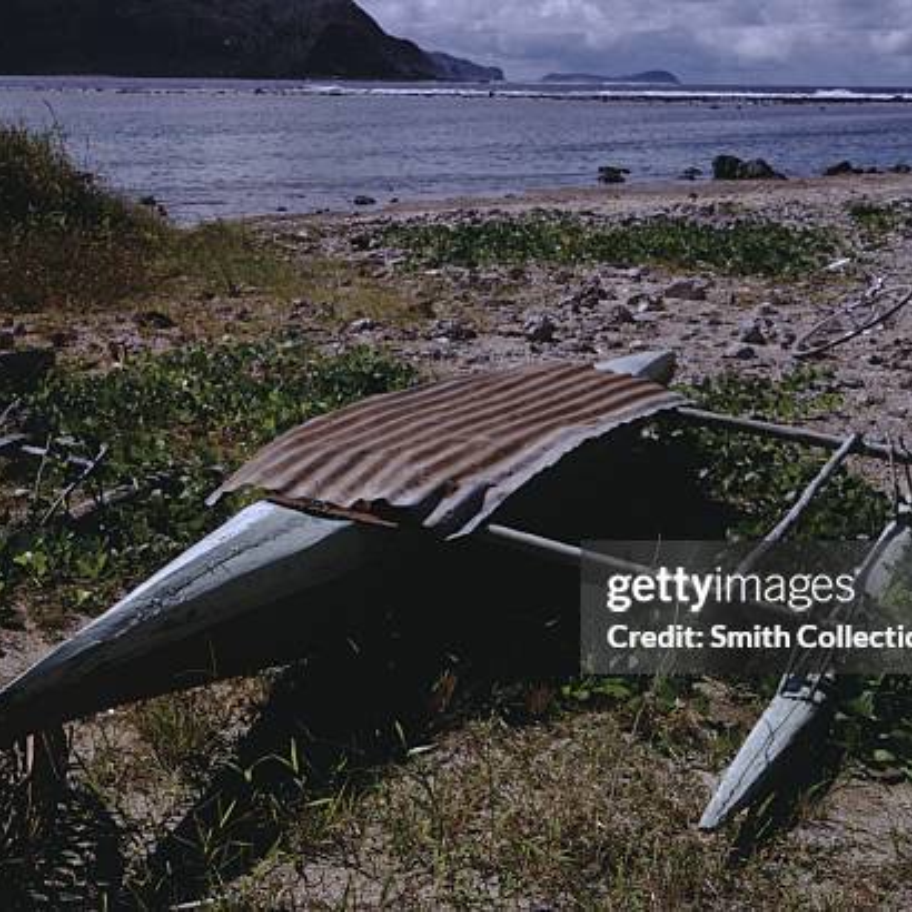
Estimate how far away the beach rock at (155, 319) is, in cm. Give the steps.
Opposite edges: (134, 318), (175, 323)
Actual size ~ 38.5 cm
Size in pixels = sqrt((175 - 134)**2 + (323 - 318)**2) = 41 px
Focal length ~ 1190 px
Depth = focal length * actual size / size in pixels = 1190 * 38.5 / 41 = 1117.4 cm
